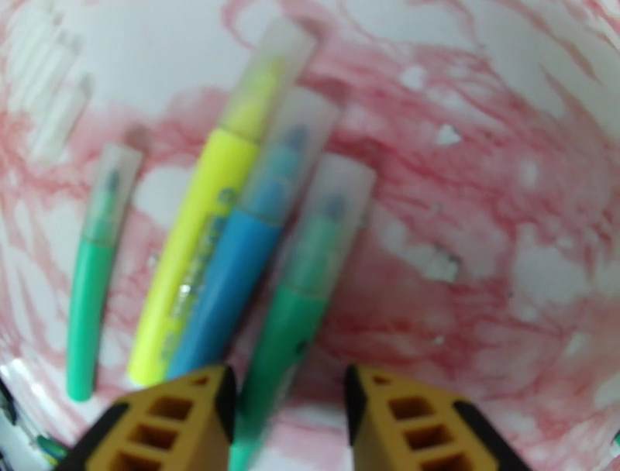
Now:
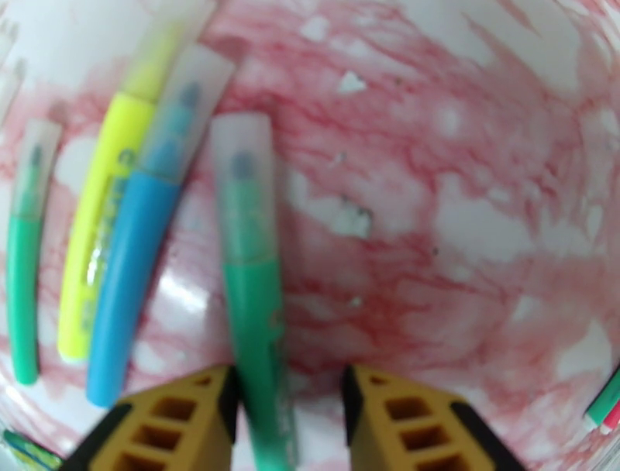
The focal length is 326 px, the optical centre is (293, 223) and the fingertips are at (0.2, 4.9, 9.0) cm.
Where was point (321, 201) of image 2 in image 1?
[417, 248]
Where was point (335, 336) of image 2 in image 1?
[417, 371]
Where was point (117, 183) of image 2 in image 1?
[214, 222]
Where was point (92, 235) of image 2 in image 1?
[183, 270]
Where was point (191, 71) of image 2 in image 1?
[298, 114]
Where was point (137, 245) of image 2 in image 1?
[235, 285]
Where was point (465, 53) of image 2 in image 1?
[542, 107]
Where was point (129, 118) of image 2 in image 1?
[231, 157]
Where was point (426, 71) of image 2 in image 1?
[512, 125]
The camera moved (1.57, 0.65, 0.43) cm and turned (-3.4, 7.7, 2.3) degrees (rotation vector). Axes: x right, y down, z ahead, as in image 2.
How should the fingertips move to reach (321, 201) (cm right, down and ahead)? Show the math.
Same point in image 1: (417, 248)
Lens distortion: too large to triangulate
Depth: about 8.6 cm
Right of the camera = (x - centre x) * depth / focal length = (321 - 293) * 8.6 / 326 = 0.7 cm
Down from the camera = (y - centre y) * depth / focal length = (201 - 223) * 8.6 / 326 = -0.6 cm
From the fingertips = (right, down, depth) - fingertips = (0.7, -0.6, 8.6) - (0.2, 4.9, 9.0) = (0.5, -5.5, -0.4) cm
Would the fingertips close on that exact spot? no
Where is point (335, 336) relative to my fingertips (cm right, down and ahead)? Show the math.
Same point in image 1: (417, 371)
Lens distortion: too large to triangulate
Depth: about 9.1 cm
Right of the camera: about 1.3 cm
Down from the camera: about 3.3 cm
From the fingertips = (right, down, depth) - fingertips = (1.3, 3.3, 9.1) - (0.2, 4.9, 9.0) = (1.1, -1.6, 0.1) cm
Would the fingertips close on that exact spot? maybe
